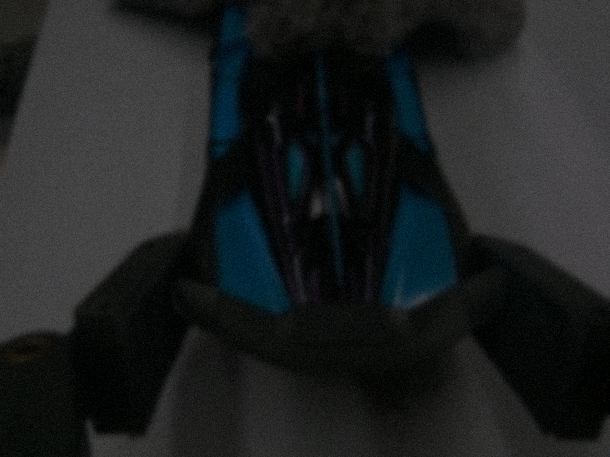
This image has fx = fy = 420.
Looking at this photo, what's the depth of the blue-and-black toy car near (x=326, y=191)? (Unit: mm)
85
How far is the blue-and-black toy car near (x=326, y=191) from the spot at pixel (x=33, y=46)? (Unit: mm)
1435
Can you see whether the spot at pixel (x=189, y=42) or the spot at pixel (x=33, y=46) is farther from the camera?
spot at pixel (x=33, y=46)
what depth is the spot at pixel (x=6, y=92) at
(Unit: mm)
1065
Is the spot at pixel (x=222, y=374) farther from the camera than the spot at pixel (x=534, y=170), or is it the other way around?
spot at pixel (x=534, y=170)
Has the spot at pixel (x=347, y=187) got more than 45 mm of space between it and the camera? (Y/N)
Y
